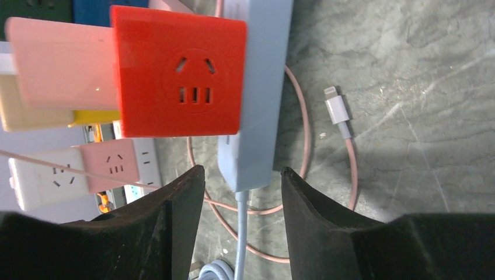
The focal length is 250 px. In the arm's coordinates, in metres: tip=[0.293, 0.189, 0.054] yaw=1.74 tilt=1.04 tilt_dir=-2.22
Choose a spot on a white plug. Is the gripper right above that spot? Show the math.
White plug: pixel (45, 185)
Where the gripper would land: (262, 165)
Offset right in the picture ≈ -0.209 m
Offset up in the picture ≈ -0.048 m
Picture right, in the arm's axes = (cos(yaw), sin(yaw)) = (cos(1.74), sin(1.74)) = (-0.168, 0.986)
Picture up, in the arm's axes = (-sin(yaw), cos(yaw)) = (-0.986, -0.168)
Move = offset right × picture right + offset up × picture up = -0.209 × (-0.168, 0.986) + (-0.048) × (-0.986, -0.168) = (0.082, -0.198) m
New position = tip + move = (0.293, 0.189) + (0.082, -0.198) = (0.375, -0.009) m
Length of the move = √(0.082² + (-0.198)²) = 0.214 m
Lined up (within 0.02 m)? 0.214 ≥ 0.02, so no
